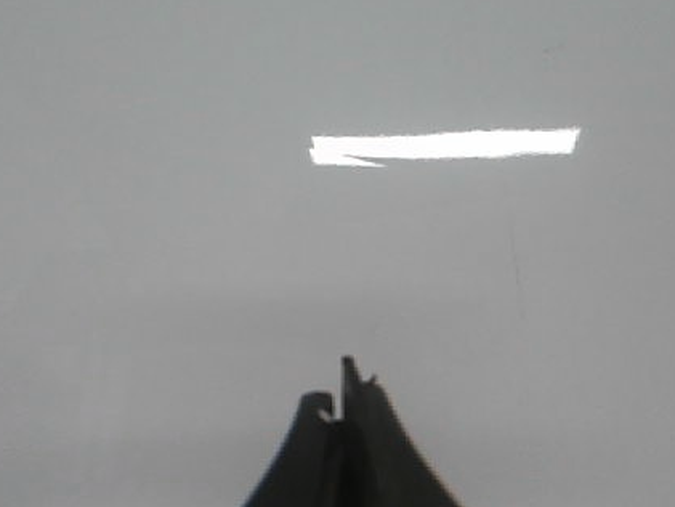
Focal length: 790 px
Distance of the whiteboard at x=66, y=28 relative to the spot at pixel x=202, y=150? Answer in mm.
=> Going straight from the spot at pixel x=202, y=150 to the whiteboard at x=66, y=28 covers 83 millimeters.
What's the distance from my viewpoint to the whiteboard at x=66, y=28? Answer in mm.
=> In camera coordinates, the whiteboard at x=66, y=28 has a depth of 358 millimeters.
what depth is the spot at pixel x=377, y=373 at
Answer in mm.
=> Seen from the camera, the spot at pixel x=377, y=373 lies at a depth of 360 millimeters.
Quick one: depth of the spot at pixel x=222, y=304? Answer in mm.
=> The estimated depth of the spot at pixel x=222, y=304 from the camera is 361 millimeters.
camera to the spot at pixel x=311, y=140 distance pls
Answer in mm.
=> In this image, the depth of the spot at pixel x=311, y=140 is roughly 354 millimeters.
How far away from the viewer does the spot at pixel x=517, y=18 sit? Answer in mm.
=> Measured from the camera, the spot at pixel x=517, y=18 is 346 millimeters away.
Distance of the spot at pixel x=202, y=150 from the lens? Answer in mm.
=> The spot at pixel x=202, y=150 sits 357 millimeters from the camera.
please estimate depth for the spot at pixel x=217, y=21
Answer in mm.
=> The spot at pixel x=217, y=21 lies at roughly 353 millimeters from the camera.
